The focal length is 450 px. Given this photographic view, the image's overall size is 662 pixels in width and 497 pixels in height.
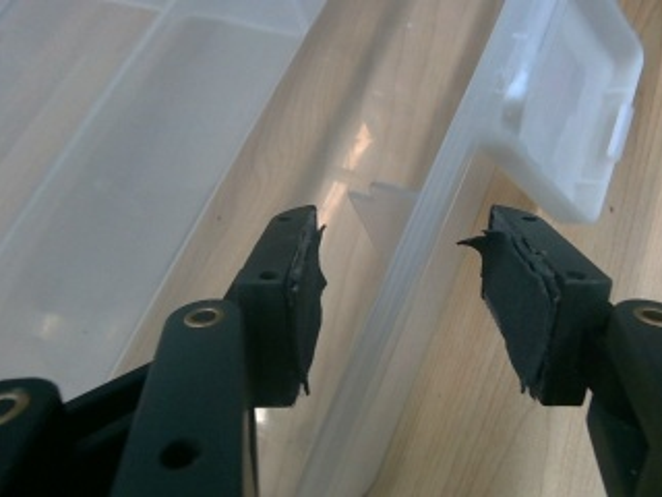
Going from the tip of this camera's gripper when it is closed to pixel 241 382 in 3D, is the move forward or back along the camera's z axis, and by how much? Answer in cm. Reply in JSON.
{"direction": "back", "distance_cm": 4.9}

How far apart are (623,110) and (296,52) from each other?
0.18 metres

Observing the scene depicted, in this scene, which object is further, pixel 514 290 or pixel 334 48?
pixel 334 48

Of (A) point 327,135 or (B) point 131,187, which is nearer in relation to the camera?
(A) point 327,135

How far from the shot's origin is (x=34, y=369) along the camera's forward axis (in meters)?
0.22

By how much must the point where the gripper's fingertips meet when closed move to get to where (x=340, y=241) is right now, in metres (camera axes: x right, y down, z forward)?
(-0.015, -0.005, 0.095)

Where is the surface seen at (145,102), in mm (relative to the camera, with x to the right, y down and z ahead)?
(-107, -85, 270)

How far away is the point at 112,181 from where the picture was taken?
25.4 cm

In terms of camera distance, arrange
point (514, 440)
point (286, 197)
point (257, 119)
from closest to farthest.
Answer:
point (514, 440) → point (286, 197) → point (257, 119)

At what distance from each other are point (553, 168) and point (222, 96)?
0.20m

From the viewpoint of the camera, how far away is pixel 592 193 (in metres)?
0.13

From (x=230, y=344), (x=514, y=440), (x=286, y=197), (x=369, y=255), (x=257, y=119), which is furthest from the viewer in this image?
(x=257, y=119)

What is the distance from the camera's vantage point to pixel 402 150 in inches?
8.45

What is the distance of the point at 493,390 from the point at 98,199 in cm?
22.0

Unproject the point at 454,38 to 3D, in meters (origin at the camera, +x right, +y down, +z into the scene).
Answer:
(0.065, -0.111, 0.232)

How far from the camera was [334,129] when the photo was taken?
23.0cm

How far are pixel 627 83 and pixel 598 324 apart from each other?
4.15 inches

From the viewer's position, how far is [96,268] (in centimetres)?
23.5

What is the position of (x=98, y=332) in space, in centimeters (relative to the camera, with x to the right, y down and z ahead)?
(-10.9, 4.0, 22.1)

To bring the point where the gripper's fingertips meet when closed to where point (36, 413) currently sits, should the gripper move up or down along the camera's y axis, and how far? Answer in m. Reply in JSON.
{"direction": "down", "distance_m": 0.019}

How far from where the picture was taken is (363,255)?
0.20 m

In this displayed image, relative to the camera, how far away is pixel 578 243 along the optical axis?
0.577 ft

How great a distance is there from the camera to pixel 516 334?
88mm

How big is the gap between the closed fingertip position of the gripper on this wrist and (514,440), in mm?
94

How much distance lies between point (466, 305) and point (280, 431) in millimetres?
90

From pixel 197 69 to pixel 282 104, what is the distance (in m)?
0.07

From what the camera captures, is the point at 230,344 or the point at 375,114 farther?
the point at 375,114
